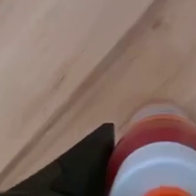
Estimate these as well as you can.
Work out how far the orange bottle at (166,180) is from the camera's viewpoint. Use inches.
2.5
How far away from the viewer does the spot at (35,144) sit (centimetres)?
17.2
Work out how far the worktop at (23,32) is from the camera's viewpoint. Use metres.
0.167
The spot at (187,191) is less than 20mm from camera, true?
no
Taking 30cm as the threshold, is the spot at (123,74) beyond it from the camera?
no
